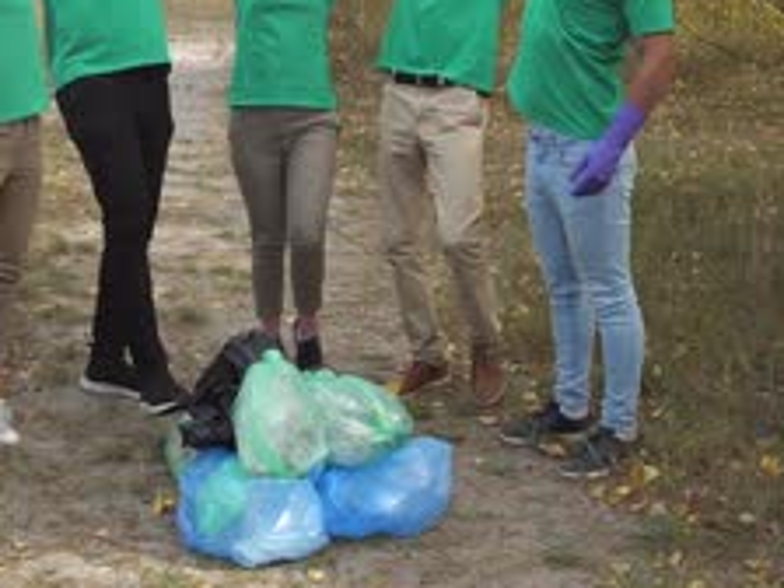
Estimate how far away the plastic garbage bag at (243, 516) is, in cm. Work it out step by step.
Edge pixels: (177, 492), (331, 538)
Actual span ≈ 39.1 cm
Apparent span = √((331 − 177)² + (538 − 492)²) = 161 px
Focal length ≈ 1540 px
Distance from the camera = focal length × actual span / apparent span = 1540 × 39.1 / 161 = 374.0 cm
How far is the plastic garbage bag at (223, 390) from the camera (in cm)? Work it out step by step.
Edge pixels: (254, 329), (199, 450)
Actual span ≈ 35.6 cm
Apparent span = √((254 − 199)² + (450 − 329)²) = 133 px
Distance from the camera = focal length × actual span / apparent span = 1540 × 35.6 / 133 = 412.2 cm
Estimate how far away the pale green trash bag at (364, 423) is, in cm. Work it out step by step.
Edge pixels: (325, 368), (356, 466)
Actual span ≈ 26.6 cm
Apparent span = √((356 − 325)² + (466 − 368)²) = 103 px
Distance from the camera = focal length × actual span / apparent span = 1540 × 26.6 / 103 = 397.7 cm
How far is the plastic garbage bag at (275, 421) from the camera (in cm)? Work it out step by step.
Edge pixels: (279, 350), (279, 477)
Actual span ≈ 32.1 cm
Apparent span = 477 − 350 = 127 px
Distance from the camera = focal length × actual span / apparent span = 1540 × 32.1 / 127 = 389.2 cm
